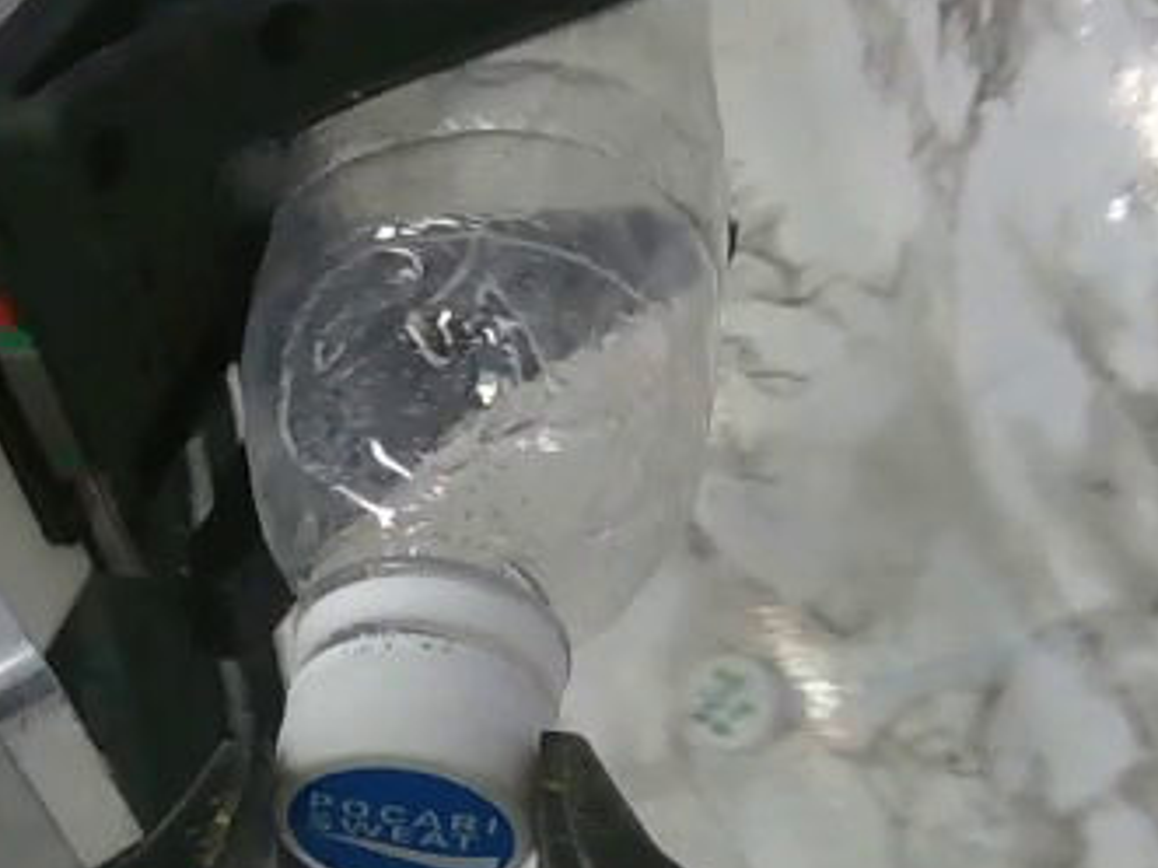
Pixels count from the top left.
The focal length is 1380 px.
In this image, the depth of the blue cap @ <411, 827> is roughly 14.0 cm.
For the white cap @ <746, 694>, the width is 3.0 cm.
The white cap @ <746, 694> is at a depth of 41.8 cm.
